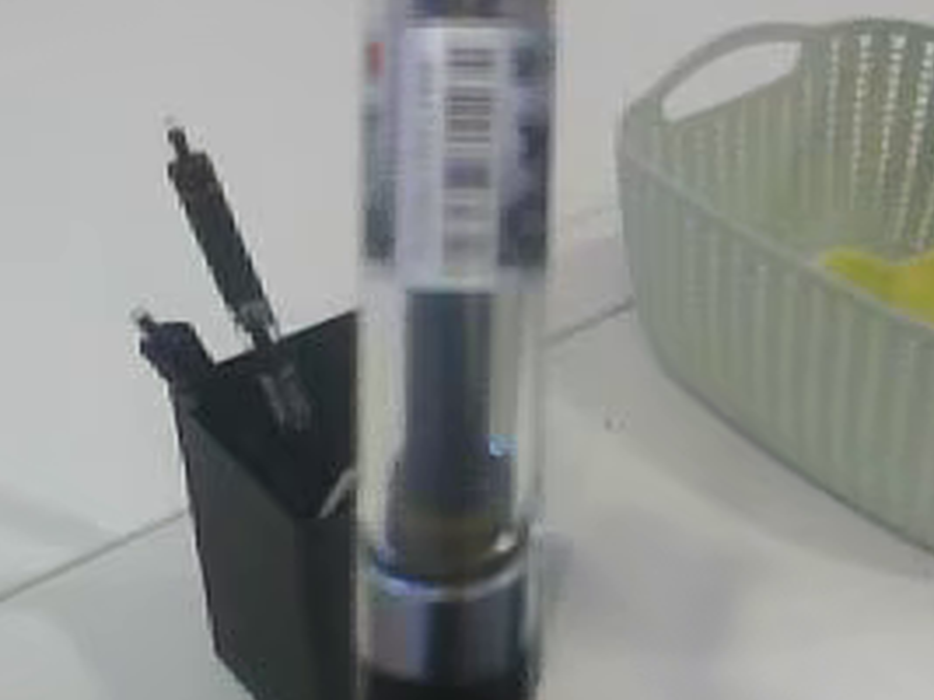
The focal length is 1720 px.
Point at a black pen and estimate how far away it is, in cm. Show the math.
Pixel: (190, 173)
Edge pixels: (171, 123), (300, 433)
Span in pixels = √((300 - 171)² + (433 - 123)²) = 336 px
Actual span ≈ 9.5 cm
Distance from the camera = focal length · actual span / span in pixels = 1720 · 9.5 / 336 = 48.6 cm
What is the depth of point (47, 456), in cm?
61.6
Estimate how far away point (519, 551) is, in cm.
10.2
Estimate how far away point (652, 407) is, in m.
0.622
